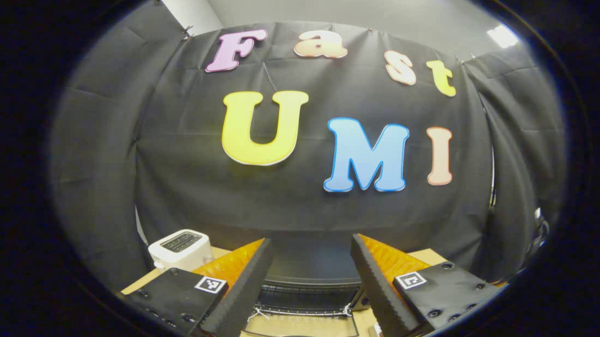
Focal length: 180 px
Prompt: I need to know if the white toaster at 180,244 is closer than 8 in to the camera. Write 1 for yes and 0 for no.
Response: 0

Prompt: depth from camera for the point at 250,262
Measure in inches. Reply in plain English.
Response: The z-distance from the camera to the point at 250,262 is 4.0 in.

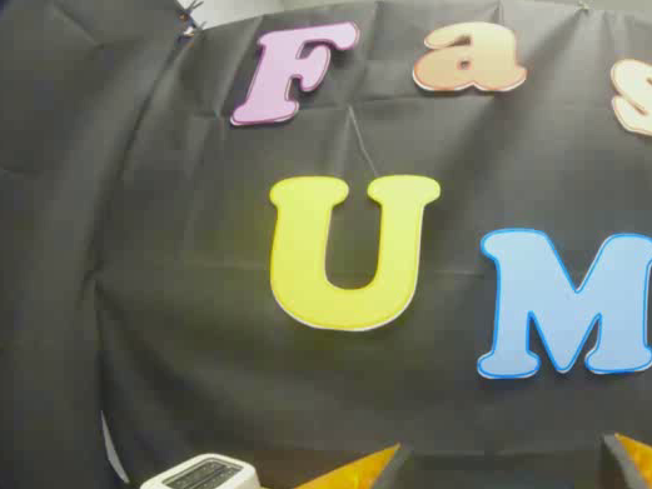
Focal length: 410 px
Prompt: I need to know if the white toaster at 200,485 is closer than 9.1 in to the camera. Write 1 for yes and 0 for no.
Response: 0

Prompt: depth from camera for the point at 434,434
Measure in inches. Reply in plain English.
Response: The z-distance from the camera to the point at 434,434 is 26.0 in.

